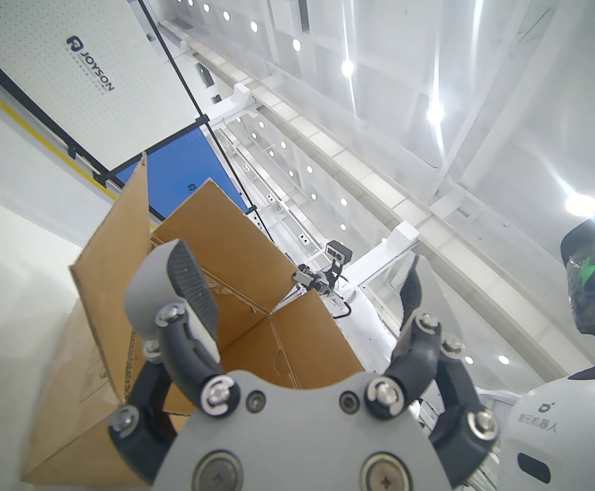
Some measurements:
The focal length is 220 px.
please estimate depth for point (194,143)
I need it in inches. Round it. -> 88 inches
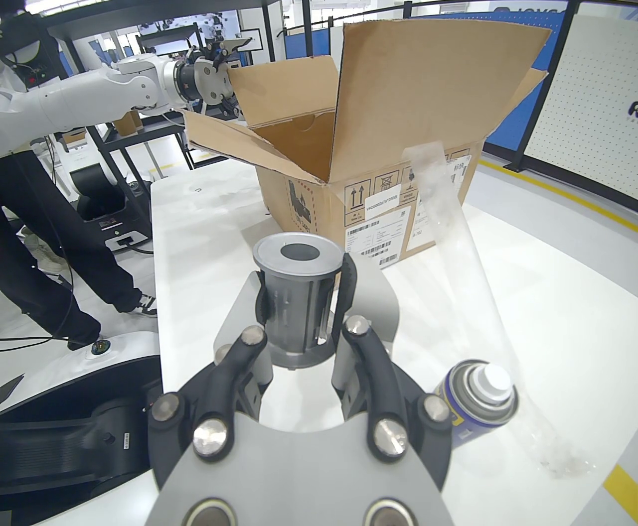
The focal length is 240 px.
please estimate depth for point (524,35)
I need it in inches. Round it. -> 7 inches
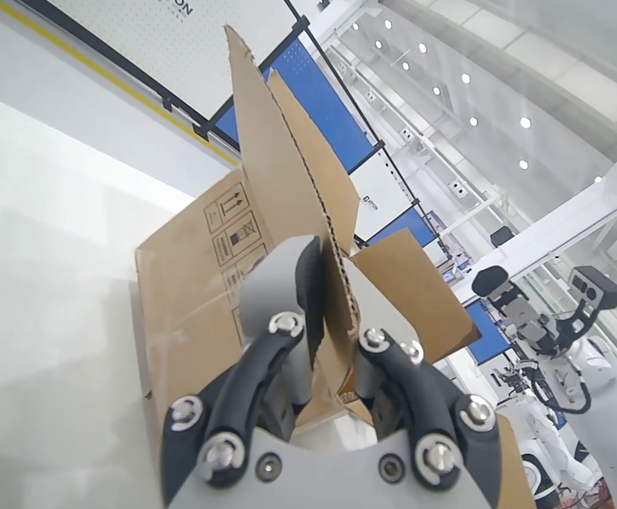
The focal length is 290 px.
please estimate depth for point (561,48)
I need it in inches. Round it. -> 203 inches
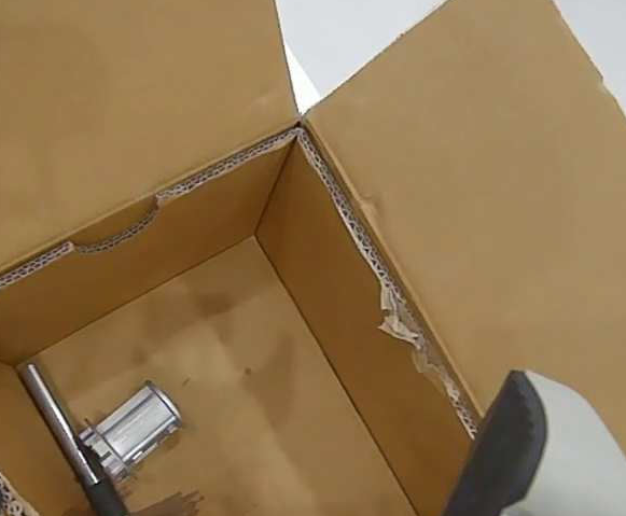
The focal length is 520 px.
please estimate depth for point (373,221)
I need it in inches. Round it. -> 11 inches
